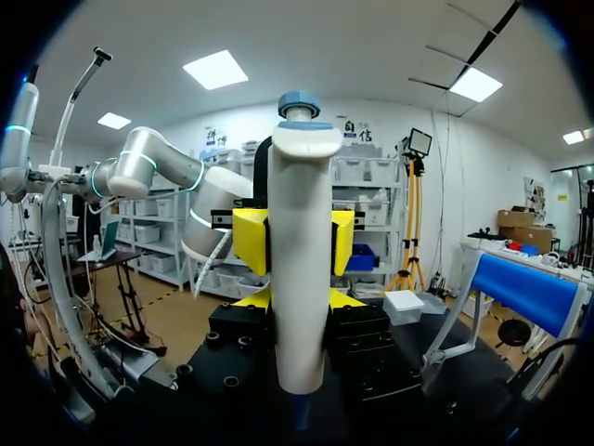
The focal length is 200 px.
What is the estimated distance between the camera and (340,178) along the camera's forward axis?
6.106ft

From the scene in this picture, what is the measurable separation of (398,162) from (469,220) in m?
1.638

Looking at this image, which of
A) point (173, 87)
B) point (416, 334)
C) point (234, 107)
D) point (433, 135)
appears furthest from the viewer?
point (234, 107)

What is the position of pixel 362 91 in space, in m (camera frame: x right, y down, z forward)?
(0.787, -1.613, 2.054)

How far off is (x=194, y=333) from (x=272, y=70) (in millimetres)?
2759

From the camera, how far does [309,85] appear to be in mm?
2021

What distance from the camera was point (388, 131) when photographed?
7.237ft

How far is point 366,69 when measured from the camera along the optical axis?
5.220ft

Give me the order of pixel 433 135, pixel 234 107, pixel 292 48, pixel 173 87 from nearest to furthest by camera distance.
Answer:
pixel 292 48 < pixel 173 87 < pixel 433 135 < pixel 234 107

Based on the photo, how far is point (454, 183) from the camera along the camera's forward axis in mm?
2094

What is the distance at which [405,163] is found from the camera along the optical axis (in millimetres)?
1700

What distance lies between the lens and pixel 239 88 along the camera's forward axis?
203.8 centimetres

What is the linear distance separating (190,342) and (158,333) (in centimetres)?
35.5

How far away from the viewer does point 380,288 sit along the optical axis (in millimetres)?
1884

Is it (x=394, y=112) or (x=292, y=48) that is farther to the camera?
(x=394, y=112)

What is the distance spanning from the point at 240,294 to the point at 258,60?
98.53 inches

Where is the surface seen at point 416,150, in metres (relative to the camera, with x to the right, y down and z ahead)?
(1.021, -0.587, 1.451)

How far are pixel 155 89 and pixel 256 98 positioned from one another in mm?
1475

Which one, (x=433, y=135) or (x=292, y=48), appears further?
(x=433, y=135)

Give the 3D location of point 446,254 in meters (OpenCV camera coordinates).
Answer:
(2.021, 0.511, 2.131)

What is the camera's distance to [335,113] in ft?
7.535

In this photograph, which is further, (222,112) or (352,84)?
(222,112)

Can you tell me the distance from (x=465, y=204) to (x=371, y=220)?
1750mm
